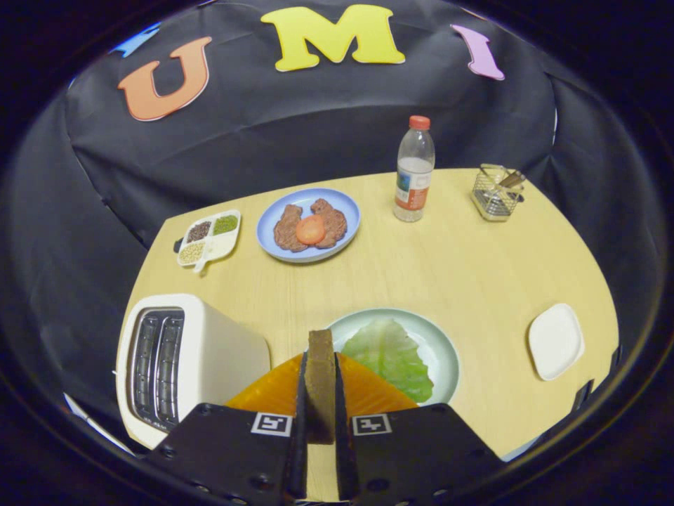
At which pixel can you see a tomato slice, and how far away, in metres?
(310, 230), 0.413 metres

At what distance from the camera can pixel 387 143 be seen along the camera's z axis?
0.60m

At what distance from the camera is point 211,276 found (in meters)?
0.39

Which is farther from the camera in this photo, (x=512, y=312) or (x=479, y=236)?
(x=479, y=236)

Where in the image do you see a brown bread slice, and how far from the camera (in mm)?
[320,383], 99 mm

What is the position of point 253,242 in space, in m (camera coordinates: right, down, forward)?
(-0.170, -0.026, 0.443)

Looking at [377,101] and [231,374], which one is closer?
[231,374]

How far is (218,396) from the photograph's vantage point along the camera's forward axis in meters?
0.13

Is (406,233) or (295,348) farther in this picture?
(406,233)

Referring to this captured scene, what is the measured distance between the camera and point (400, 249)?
0.40 m

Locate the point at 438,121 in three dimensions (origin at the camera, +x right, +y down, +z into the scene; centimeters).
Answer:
(32.6, -47.2, 53.8)

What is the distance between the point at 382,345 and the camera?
0.835ft

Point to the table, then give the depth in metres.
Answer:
[466, 274], 0.341 metres

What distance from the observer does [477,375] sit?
221mm

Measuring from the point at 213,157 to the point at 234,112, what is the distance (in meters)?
0.17

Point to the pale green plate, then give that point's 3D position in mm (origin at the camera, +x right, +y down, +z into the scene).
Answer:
(441,344), at (141, 138, 253)

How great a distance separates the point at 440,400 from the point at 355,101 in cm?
75.0

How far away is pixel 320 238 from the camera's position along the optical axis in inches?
15.87

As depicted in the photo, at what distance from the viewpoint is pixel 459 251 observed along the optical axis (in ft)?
1.24

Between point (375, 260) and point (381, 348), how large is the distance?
18.1 centimetres

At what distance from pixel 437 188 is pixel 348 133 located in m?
0.31
